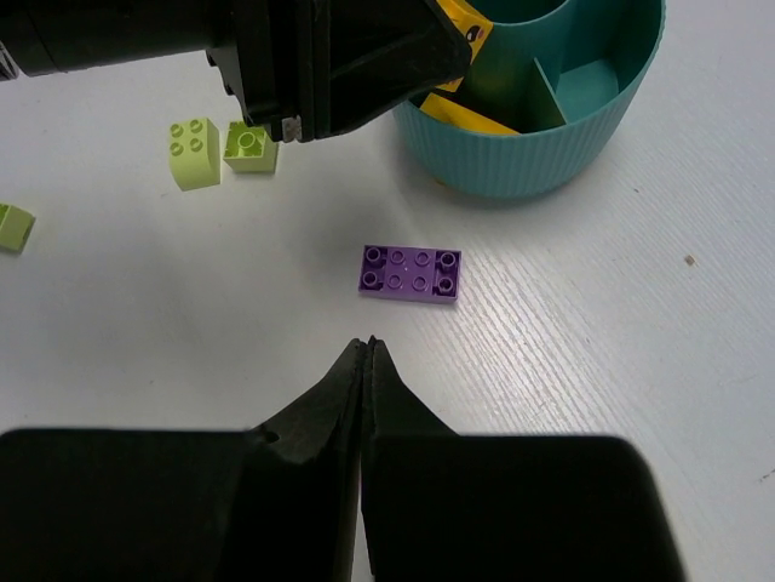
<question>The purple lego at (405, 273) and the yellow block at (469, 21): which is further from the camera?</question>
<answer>The purple lego.</answer>
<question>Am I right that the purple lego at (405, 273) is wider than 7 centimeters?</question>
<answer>No.</answer>
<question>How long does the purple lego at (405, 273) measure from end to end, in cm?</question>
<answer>6.3 centimeters.</answer>
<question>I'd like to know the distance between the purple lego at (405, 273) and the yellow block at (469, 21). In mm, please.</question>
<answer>144 millimeters.</answer>
